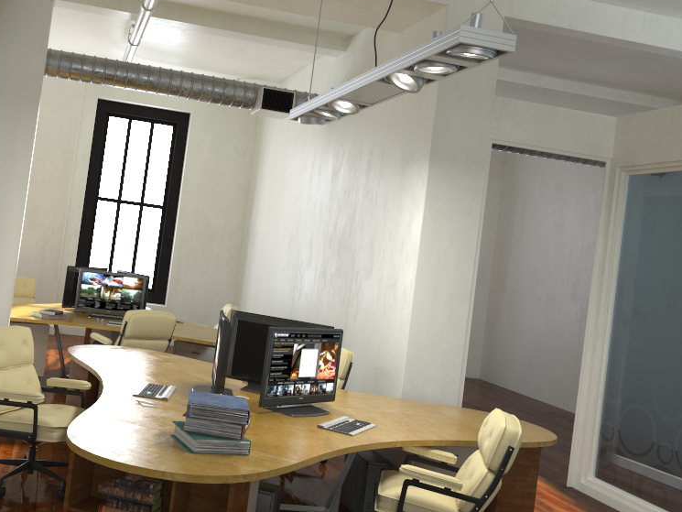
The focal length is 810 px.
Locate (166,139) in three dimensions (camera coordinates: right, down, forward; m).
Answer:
(-4.67, -3.12, 21.27)

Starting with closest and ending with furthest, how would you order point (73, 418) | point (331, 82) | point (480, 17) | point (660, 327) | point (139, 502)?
point (139, 502) → point (480, 17) → point (73, 418) → point (660, 327) → point (331, 82)

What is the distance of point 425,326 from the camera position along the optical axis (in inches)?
290

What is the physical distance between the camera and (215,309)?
13712 mm

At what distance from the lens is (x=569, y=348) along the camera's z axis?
13073 mm

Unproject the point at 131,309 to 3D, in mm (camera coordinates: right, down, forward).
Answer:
(-2470, 635, 9394)

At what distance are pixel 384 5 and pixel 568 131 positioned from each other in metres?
2.03

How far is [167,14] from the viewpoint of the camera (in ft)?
29.9

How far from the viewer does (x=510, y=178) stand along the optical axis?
49.9ft

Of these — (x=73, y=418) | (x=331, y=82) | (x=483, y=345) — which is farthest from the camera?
(x=483, y=345)

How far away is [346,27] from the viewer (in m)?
9.33

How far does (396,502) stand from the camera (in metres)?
4.67

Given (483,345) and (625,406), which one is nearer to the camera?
(625,406)

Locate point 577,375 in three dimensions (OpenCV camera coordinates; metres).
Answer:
(3.43, 1.75, 12.84)

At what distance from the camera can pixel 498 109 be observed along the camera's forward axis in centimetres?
754

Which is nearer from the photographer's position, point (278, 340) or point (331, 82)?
point (278, 340)

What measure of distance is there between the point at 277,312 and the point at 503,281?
528 cm

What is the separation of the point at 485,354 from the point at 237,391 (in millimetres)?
10041

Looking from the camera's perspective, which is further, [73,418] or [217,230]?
[217,230]

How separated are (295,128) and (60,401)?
211 inches

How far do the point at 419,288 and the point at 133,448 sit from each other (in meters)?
3.94

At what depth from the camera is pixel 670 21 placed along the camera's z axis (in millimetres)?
8101

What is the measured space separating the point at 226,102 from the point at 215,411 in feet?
20.3
